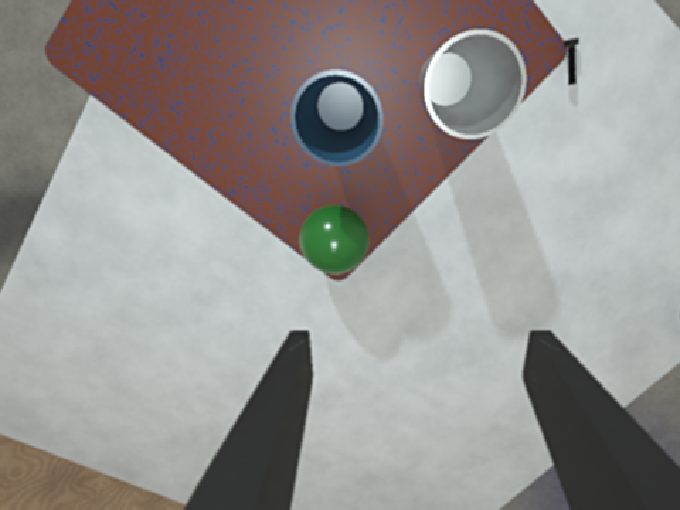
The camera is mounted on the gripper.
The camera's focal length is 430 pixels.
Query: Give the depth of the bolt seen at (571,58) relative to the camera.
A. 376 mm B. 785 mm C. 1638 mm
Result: A. 376 mm
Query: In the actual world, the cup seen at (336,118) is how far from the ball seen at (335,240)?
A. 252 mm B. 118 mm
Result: B. 118 mm
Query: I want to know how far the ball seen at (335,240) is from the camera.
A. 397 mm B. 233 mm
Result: A. 397 mm
